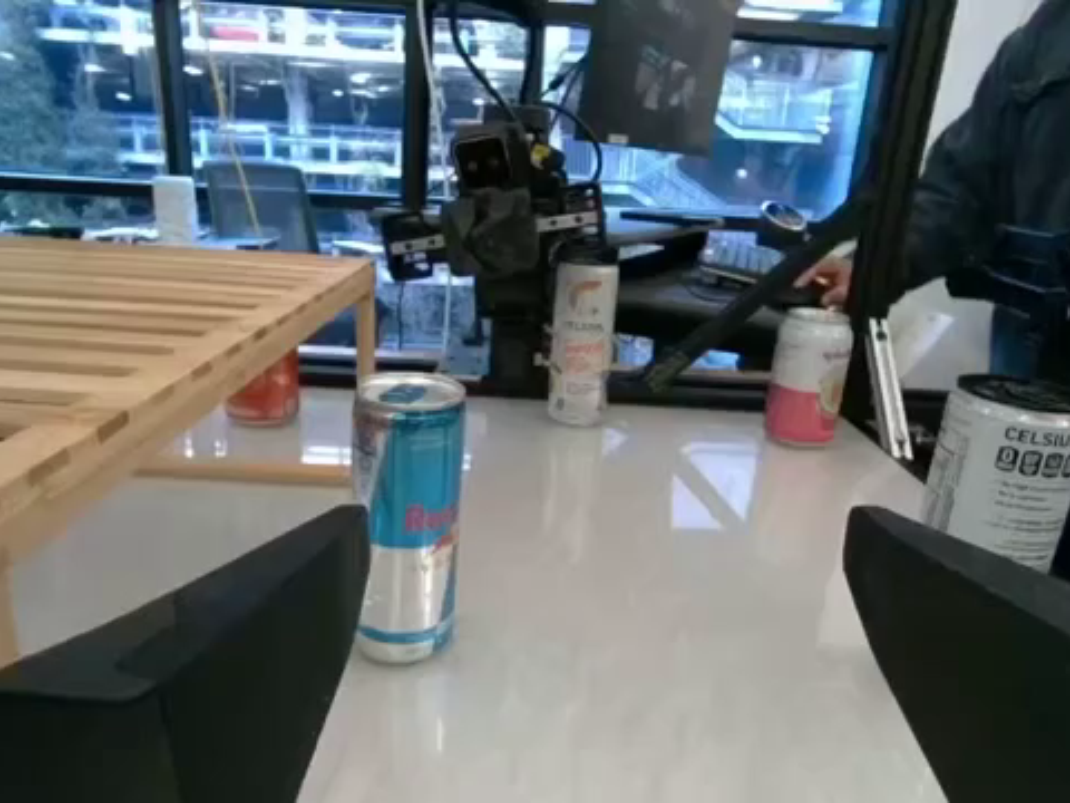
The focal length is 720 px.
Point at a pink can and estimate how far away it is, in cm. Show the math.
Position in the image: (814, 333)
Endpoints: (794, 444), (821, 311)
Size in pixels = √((821 - 794)² + (444 - 311)²) = 136 px
Actual size ≈ 12.5 cm
Distance = focal length · actual size / size in pixels = 720 · 12.5 / 136 = 66.2 cm
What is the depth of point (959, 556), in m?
0.09
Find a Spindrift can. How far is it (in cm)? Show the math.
Position in the image: (587, 277)
Endpoints: (575, 425), (589, 256)
Size in pixels = √((589 - 575)² + (425 - 256)²) = 170 px
Actual size ≈ 15.9 cm
Distance = focal length · actual size / size in pixels = 720 · 15.9 / 170 = 67.3 cm
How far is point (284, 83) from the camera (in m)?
2.95
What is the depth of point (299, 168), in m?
3.03
